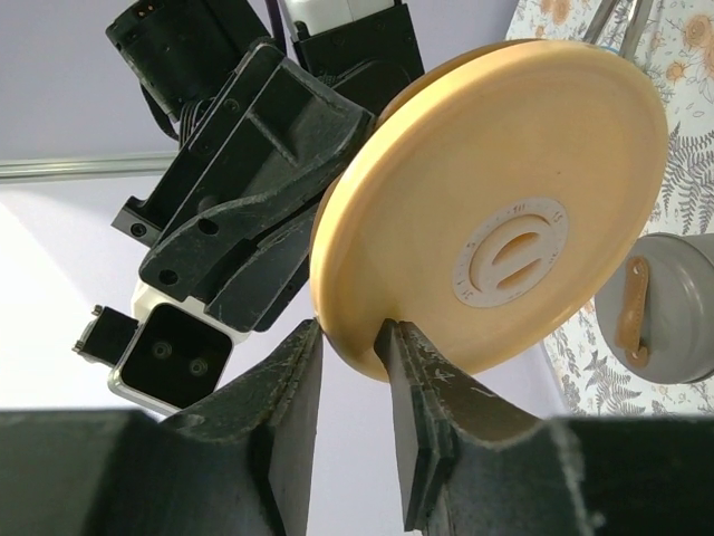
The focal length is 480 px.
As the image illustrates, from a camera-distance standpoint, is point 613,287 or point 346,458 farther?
point 346,458

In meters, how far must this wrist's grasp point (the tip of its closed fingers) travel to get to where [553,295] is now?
0.07

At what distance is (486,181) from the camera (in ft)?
0.41

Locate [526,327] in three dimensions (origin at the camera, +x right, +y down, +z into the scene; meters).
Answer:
(0.062, 0.022, 0.173)

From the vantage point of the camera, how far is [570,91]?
0.12 metres

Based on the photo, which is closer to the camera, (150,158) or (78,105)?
(78,105)

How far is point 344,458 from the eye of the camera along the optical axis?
0.68m

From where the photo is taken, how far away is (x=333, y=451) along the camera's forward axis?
0.68 metres

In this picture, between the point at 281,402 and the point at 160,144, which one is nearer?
the point at 281,402

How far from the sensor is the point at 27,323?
0.78 m

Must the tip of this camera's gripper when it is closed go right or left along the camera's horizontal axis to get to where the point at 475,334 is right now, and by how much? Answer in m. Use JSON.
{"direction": "right", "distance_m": 0.039}

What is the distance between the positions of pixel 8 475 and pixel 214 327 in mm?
208

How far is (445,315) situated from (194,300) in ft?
0.40

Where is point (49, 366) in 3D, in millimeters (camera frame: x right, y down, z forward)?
(-474, 153, 745)

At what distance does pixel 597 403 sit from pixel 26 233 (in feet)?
3.19

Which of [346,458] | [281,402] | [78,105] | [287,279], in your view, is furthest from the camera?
[78,105]

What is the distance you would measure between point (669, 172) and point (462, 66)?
0.50 meters

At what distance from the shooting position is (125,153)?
92.5cm

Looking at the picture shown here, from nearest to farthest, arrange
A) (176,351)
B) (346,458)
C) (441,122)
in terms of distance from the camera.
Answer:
1. (441,122)
2. (176,351)
3. (346,458)

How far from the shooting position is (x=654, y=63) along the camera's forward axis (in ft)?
1.65

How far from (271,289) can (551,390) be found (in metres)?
0.69

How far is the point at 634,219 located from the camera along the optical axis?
15.7cm

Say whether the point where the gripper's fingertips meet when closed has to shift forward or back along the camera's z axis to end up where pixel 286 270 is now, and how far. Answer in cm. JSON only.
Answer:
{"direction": "forward", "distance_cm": 3.1}

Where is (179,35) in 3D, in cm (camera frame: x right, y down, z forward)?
(-8.4, -11.0, 22.9)

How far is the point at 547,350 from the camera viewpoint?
2.494 feet

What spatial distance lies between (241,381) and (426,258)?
0.206 ft

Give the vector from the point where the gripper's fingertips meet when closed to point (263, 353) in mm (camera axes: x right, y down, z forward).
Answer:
(-150, 116, 620)
